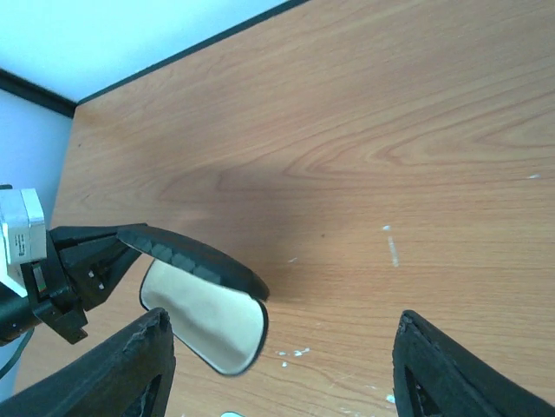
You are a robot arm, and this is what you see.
**How far does the camera sit from the point at (440, 238)?**
Roughly 0.247 meters.

**Tell me whether the point at (390, 260) is closer to the camera than the point at (125, 80). Yes or no?**
Yes

**The point at (193, 382) is how far from the camera?**
0.345 meters, roughly.

**What is the distance between the camera and the point at (329, 362)?**
0.272 meters, roughly.

**distance camera the point at (337, 393)**
0.263 meters from the camera.

**camera to the point at (154, 239) distance pls**
Roughly 0.253 meters.

**what's the real distance the point at (440, 238) to the point at (337, 393)**
Straight line: 0.143 meters.

